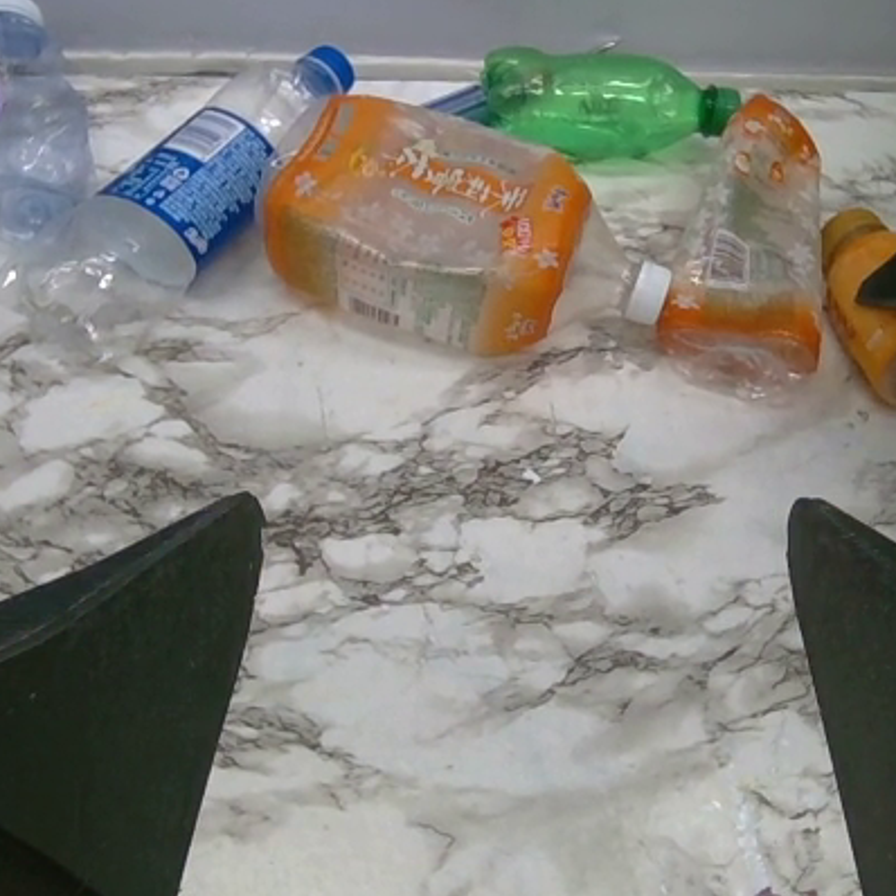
**Suppose each object is pasted where the other one was. Is the label at (199, 181) now to the left or right of the orange bottle at (739, 327)?**
right

**Suppose this picture is shown in an ordinary, unmirrored preview. Does the blue cap at (323, 64) appear on the left or right side of the orange bottle at (739, 327)?**
left

**Seen from the camera, to align the gripper with the blue cap at (323, 64), should I move the blue cap at (323, 64) left or right?**
right

**Turning the camera which way, right or left, would succeed in moving the label at (199, 181) toward the centre of the frame?**
left

